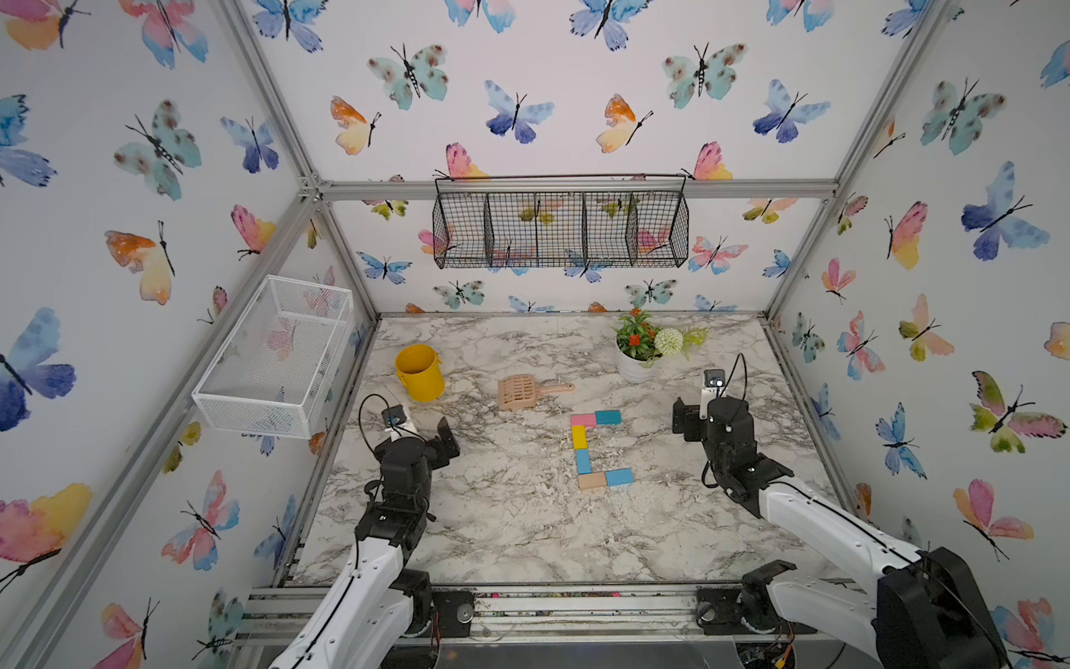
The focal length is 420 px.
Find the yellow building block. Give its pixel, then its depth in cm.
(579, 439), 97.2 cm
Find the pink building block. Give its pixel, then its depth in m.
(587, 420), 1.006 m
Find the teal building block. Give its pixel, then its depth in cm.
(603, 417), 101.0 cm
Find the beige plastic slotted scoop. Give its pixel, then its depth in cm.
(516, 392), 105.0 cm
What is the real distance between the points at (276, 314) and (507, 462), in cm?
55.5
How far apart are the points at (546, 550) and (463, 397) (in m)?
0.416
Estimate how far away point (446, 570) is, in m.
0.811
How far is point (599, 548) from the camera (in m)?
0.831
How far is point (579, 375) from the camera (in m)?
1.101
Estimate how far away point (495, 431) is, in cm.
99.5
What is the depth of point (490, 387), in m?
1.076
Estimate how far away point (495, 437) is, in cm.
98.3
